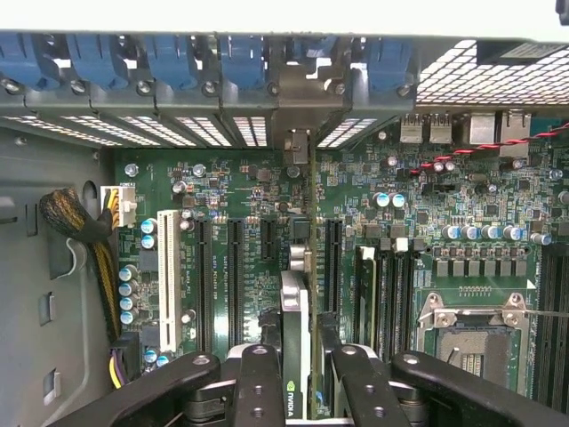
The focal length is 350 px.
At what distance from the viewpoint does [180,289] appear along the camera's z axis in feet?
0.73

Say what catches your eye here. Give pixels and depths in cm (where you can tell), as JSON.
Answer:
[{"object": "empty processor socket", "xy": [471, 325], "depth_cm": 22.8}, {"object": "green motherboard", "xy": [259, 190], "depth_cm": 21.9}, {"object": "gpu", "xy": [293, 342]}]

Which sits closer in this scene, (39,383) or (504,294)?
(39,383)

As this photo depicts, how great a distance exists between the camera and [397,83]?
0.10 m

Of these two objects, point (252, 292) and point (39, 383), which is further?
point (252, 292)

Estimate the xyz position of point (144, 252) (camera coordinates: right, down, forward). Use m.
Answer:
(-0.086, 0.021, 0.215)

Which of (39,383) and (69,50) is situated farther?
(39,383)

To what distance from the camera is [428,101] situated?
0.18m

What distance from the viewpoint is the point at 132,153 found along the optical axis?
0.704 ft

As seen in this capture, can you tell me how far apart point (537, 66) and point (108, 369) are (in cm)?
27.1

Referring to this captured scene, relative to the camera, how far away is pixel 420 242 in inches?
8.23

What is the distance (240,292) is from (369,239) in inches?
3.48

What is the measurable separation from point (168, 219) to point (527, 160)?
22.9 cm

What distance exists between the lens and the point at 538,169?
0.22 m

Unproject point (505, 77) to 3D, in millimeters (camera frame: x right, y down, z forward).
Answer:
(91, -58, 143)

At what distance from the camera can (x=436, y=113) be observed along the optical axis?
198 millimetres

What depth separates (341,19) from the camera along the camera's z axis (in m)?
0.07

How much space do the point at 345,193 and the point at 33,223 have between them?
16.5cm
